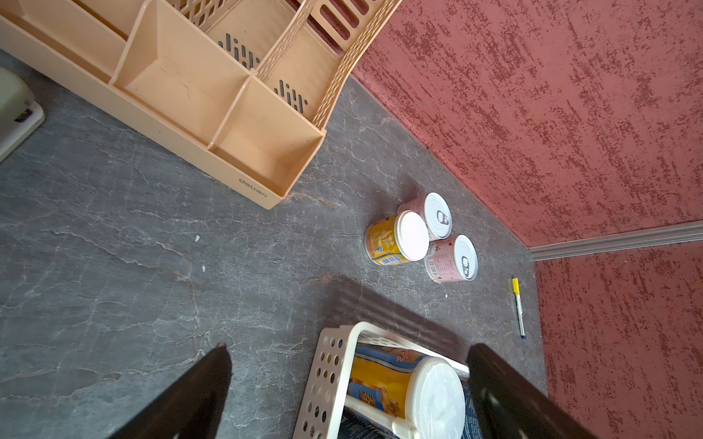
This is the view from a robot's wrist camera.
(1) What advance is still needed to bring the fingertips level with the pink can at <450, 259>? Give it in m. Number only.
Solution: 0.284
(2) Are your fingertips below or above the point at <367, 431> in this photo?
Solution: above
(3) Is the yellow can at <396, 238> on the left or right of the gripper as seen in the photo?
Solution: right
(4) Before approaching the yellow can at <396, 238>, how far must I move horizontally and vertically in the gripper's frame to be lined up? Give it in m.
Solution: right: 0.064; down: 0.084
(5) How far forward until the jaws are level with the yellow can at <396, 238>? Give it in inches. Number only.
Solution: 8.7
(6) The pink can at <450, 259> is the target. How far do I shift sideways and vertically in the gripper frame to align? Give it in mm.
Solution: right: 174; down: 163
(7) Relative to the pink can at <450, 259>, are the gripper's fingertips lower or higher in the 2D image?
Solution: lower
